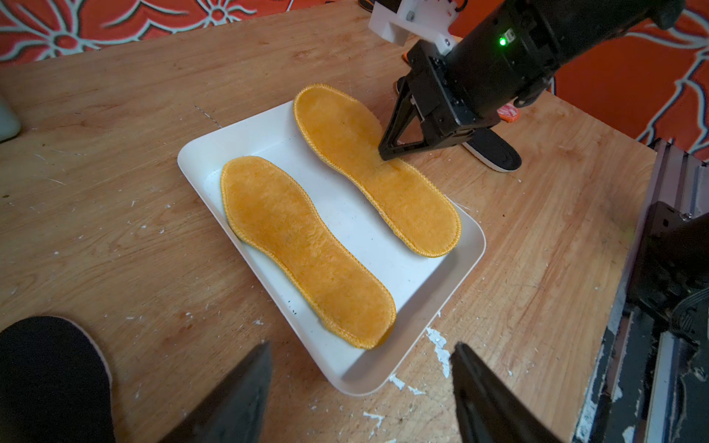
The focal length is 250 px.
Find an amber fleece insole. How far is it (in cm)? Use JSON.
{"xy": [271, 214], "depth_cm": 25.0}
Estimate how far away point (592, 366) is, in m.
0.230
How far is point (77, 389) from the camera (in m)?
0.166
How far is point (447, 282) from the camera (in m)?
0.230
